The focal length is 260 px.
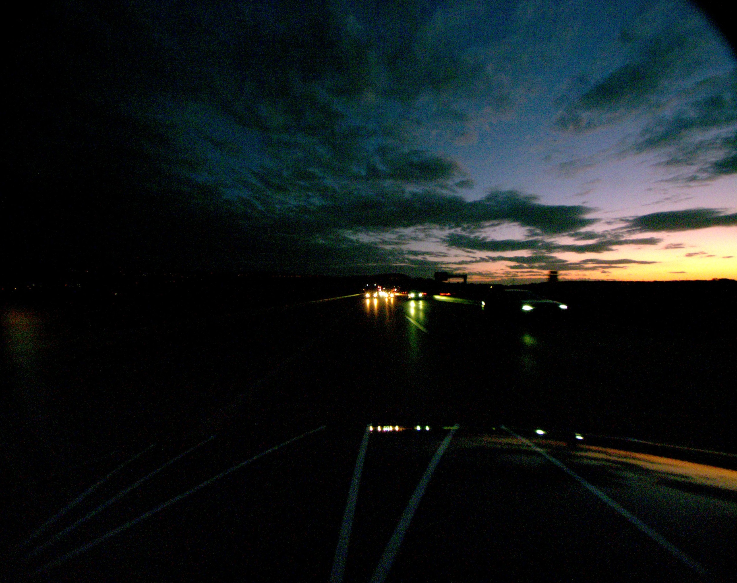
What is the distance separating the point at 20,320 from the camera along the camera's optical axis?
20984mm

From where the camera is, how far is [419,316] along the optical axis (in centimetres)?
1607

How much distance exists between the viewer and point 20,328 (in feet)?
63.3

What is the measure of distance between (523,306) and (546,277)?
1516 inches

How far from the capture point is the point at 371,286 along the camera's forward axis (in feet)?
215

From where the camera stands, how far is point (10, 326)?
1935 centimetres

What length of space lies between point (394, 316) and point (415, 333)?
6549mm

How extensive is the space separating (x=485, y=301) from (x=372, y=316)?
6.81 metres

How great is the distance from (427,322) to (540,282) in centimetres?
4160

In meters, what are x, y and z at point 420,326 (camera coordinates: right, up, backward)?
(2.29, -1.47, -11.76)

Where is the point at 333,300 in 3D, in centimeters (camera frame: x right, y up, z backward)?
(-576, -88, -4030)

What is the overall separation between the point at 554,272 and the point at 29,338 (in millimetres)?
59731

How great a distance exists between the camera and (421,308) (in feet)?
76.0

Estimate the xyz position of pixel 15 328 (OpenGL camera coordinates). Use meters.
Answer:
(-26.48, -2.55, -19.34)

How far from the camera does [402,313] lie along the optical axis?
1864 cm

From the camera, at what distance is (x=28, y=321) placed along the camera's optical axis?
20638 millimetres

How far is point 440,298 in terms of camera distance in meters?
38.8
